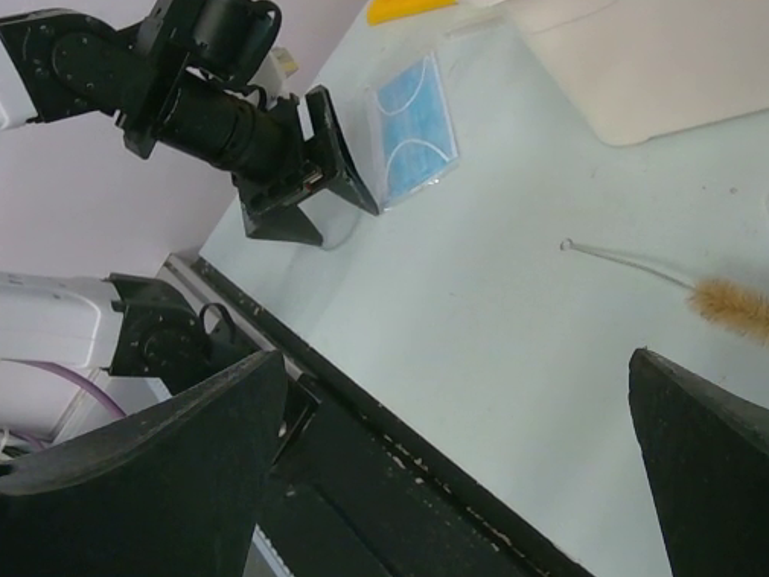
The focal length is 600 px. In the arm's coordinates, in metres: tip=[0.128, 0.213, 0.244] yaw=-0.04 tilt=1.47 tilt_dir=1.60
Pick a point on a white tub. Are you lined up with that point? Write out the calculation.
White tub: at (667, 31)
Spot straight below the gripper: (707, 521)
Gap right in the image ≈ 0.059 m, after correcting for the viewing angle (in raw pixels, the point is left of the landing spot)
Gap up in the image ≈ 0.240 m
Image right, in the arm's axes = (cos(yaw), sin(yaw)) = (cos(-0.04), sin(-0.04)) = (0.999, -0.040)
Image up, in the arm's axes = (-sin(yaw), cos(yaw)) = (0.040, 0.999)
Move = gap right × image right + gap up × image up = 0.059 × (0.999, -0.040) + 0.240 × (0.040, 0.999) = (0.069, 0.237) m
Target = tip + move = (0.128, 0.213) + (0.069, 0.237) = (0.197, 0.450) m
Distance to move = √(0.069² + 0.237²) = 0.247 m
Lined up (within 0.02 m)? 0.247 ≥ 0.02, so no
